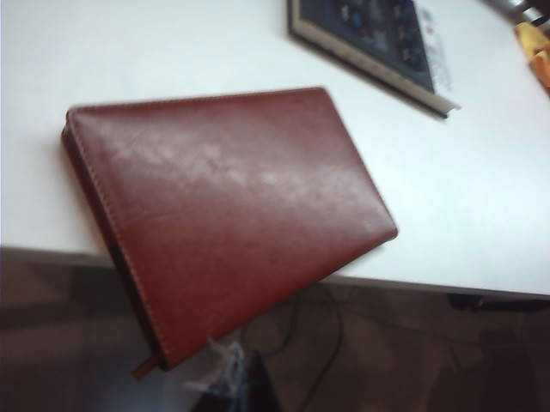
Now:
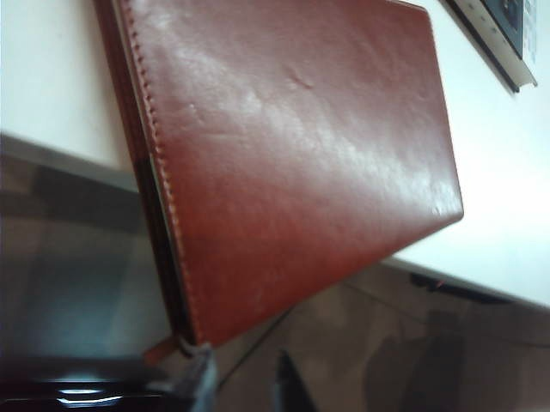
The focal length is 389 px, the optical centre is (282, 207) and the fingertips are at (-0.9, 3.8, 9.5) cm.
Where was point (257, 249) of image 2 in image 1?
[203, 287]
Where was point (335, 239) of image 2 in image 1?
[269, 270]
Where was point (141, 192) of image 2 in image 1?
[117, 267]
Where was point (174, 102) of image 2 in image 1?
[125, 203]
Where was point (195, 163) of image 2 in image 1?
[145, 239]
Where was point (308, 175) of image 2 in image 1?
[237, 228]
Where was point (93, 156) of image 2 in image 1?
[80, 250]
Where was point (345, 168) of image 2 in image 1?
[269, 217]
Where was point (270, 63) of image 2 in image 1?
[193, 161]
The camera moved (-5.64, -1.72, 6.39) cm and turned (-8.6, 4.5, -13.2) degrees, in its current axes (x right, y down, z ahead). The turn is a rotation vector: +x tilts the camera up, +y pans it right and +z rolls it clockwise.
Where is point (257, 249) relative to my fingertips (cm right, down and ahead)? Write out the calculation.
In image 1: (203, 287)
Lens distortion: small
Corrected for the turn = (203, 287) rotated by (8.6, -4.5, 13.2) degrees = (163, 205)
Parallax in x = 163 − 257 = -94 px
Pixels from centre = 163 − 282 = -119 px
Depth = (focal length × move right − pixels from centre × move ahead) / parallax = (389 × (-5.64) − (-119) × 6.39) / (-94) = (-2193.96 − (-760.41)) / (-94) = -1433.55 / (-94) = 15.3 cm
Right of the camera = (x − centre x) × depth / focal length = (257 − 282) × 15.3 / 389 = -1.0 cm
Down from the camera = (y − centre y) × depth / focal length = (249 − 207) × 15.3 / 389 = 1.7 cm
From the fingertips = (right, down, depth) − fingertips = (-1.0, 1.7, 15.3) − (-0.9, 3.8, 9.5) = (-0.1, -2.1, 5.8) cm
Between the fingers? no
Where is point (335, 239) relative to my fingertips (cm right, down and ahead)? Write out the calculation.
In image 1: (269, 270)
Lens distortion: small
Corrected for the turn = (269, 270) rotated by (8.6, -4.5, 13.2) degrees = (231, 204)
Parallax in x = 231 − 335 = -104 px
Pixels from centre = 231 − 282 = -51 px
Depth = (focal length × move right − pixels from centre × move ahead) / parallax = (389 × (-5.64) − (-51) × 6.39) / (-104) = (-2193.96 − (-325.89)) / (-104) = -1868.07 / (-104) = 18.0 cm
Right of the camera = (x − centre x) × depth / focal length = (335 − 282) × 18.0 / 389 = 2.5 cm
Down from the camera = (y − centre y) × depth / focal length = (239 − 207) × 18.0 / 389 = 1.5 cm
From the fingertips = (right, down, depth) − fingertips = (2.5, 1.5, 18.0) − (-0.9, 3.8, 9.5) = (3.4, -2.3, 8.5) cm
Between the fingers? no
